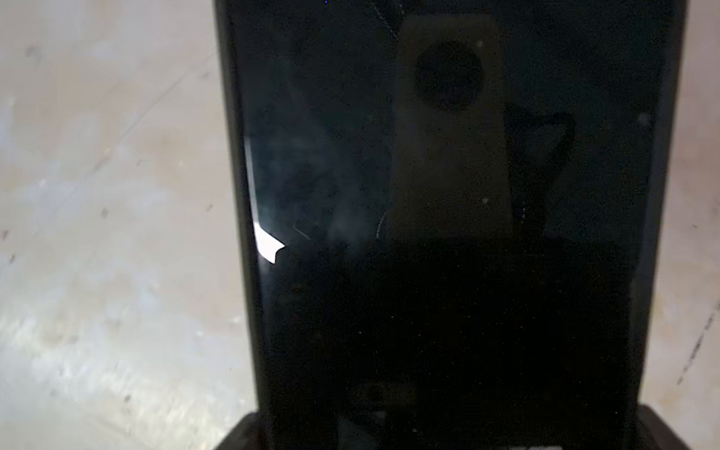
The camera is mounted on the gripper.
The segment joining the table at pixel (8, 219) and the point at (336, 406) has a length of 160 millimetres.
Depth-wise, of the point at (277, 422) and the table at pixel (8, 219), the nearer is the point at (277, 422).
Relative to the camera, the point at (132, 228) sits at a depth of 187 millimetres.
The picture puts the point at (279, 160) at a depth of 78 millimetres.
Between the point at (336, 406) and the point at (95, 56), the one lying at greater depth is the point at (95, 56).
